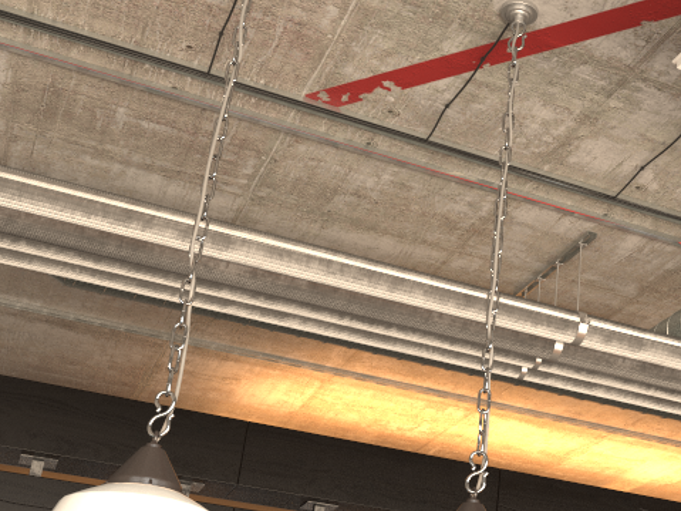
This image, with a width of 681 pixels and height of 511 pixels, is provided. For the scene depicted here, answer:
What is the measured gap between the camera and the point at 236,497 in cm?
547

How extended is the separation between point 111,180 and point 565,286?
1685mm

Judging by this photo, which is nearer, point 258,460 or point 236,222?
point 236,222

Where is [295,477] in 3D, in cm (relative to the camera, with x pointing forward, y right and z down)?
(535, -19, 98)

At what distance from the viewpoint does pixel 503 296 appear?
13.0ft

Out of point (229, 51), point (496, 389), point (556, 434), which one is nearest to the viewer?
point (229, 51)

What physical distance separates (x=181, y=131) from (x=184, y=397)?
8.77 ft

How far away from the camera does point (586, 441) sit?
20.5 ft

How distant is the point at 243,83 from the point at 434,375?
239 centimetres

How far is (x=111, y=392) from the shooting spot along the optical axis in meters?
6.38

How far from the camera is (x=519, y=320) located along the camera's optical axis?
155 inches

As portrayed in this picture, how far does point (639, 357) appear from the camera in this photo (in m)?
4.07

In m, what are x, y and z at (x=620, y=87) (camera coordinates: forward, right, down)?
(3.33, 0.79, -0.48)

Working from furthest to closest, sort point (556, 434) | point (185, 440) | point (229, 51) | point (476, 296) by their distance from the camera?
point (556, 434) → point (185, 440) → point (476, 296) → point (229, 51)

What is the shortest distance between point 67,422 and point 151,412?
1.08ft

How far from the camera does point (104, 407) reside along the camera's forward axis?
5.24m

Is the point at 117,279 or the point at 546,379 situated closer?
the point at 117,279

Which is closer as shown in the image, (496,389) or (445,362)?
(445,362)

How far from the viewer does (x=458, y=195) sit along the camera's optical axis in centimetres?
403

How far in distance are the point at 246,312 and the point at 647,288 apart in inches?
59.5

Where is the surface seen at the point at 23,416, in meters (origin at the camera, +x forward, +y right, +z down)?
(5.14, -1.24, 0.66)

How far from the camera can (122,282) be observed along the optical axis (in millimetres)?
4126

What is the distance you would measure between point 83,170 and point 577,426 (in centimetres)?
293
